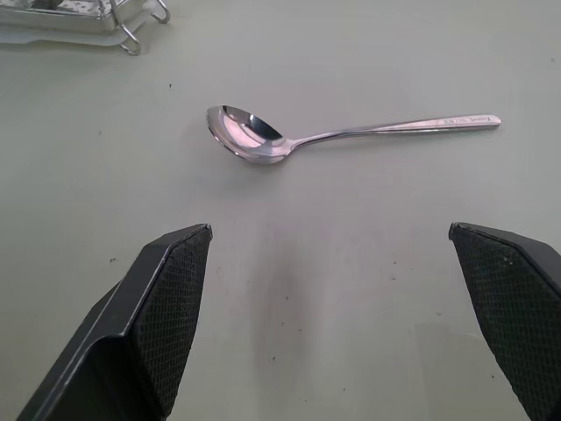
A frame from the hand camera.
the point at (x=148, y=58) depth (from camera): 10.1in
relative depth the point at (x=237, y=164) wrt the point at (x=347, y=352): 2.2in
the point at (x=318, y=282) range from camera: 5.8in
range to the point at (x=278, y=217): 6.6in
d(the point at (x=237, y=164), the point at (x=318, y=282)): 3.0in
